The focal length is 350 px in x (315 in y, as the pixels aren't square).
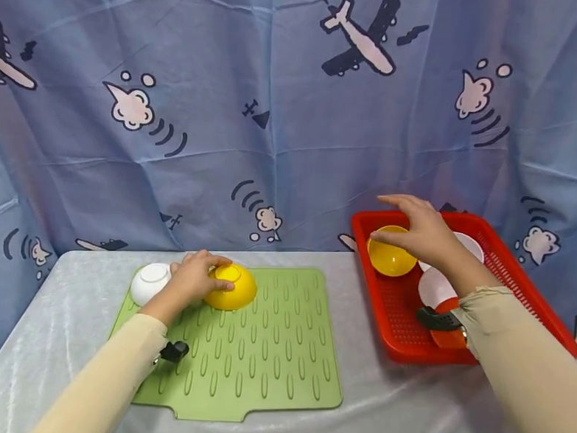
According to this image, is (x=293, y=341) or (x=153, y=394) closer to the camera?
(x=153, y=394)

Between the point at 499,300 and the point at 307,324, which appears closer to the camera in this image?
the point at 499,300

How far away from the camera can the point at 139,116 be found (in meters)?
0.607

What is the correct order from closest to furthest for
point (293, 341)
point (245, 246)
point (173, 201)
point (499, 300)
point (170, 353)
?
point (499, 300) → point (170, 353) → point (293, 341) → point (173, 201) → point (245, 246)

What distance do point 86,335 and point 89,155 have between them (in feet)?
1.238

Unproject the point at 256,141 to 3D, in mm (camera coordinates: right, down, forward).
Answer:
(-61, -154, 662)

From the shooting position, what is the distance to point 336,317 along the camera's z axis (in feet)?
2.215

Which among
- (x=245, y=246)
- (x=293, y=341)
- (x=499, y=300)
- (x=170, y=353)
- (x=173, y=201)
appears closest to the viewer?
(x=499, y=300)

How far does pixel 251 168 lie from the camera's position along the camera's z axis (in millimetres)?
706

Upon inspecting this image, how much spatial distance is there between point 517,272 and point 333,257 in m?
0.325

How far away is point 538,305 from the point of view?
60.4cm

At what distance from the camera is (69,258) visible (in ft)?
2.499

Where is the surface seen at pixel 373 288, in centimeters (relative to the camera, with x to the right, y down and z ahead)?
(13.6, 13.1, 59.5)

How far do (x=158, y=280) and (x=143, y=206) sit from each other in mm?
177

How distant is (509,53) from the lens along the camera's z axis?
61.8 cm

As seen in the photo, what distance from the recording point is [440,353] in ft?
1.762

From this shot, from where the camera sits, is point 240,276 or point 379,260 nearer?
point 240,276

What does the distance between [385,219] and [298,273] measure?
21.9 centimetres

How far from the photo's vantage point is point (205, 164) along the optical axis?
2.262 feet

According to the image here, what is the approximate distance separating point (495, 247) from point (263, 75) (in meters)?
0.553

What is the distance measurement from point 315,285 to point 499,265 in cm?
33.7

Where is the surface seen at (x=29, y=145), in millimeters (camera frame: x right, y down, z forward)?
(-510, -155, 645)

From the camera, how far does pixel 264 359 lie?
0.589 m
